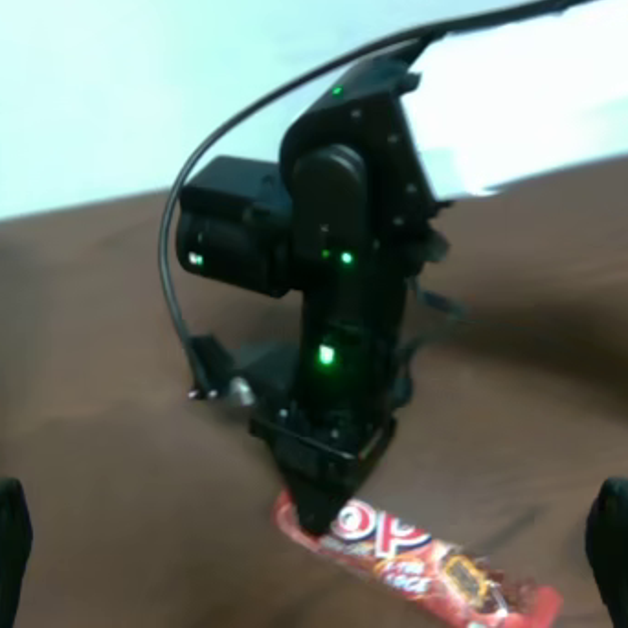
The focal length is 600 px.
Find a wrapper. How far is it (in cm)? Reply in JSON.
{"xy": [379, 546], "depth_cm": 36.7}
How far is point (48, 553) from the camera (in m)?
0.400
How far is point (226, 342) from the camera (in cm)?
54.5
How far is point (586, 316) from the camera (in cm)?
54.7
